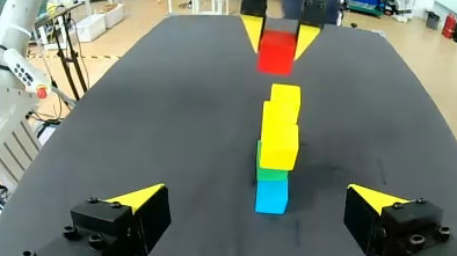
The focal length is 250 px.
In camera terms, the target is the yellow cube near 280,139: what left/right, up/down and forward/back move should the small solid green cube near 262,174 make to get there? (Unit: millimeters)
Right: 15 millimeters; up: 39 millimeters; back: 27 millimeters

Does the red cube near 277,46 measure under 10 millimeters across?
No

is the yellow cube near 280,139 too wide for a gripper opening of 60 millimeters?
No

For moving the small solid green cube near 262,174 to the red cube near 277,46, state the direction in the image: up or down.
Up

